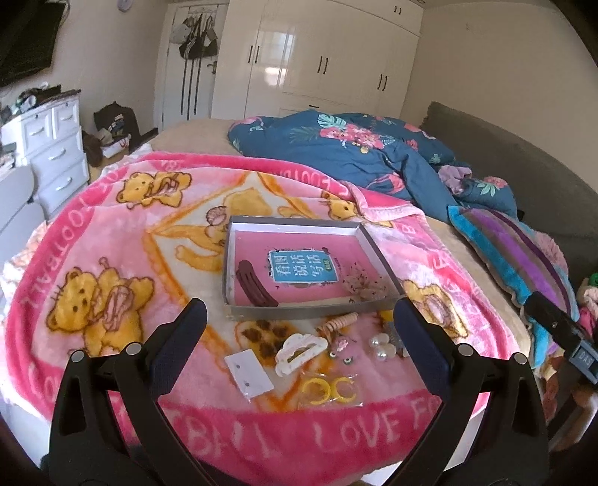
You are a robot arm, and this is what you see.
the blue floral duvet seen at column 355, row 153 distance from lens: 69 cm
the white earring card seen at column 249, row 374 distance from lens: 24 cm
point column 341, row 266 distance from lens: 45 cm
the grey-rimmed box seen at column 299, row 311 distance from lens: 32 cm
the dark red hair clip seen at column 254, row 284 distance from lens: 37 cm
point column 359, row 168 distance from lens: 72 cm
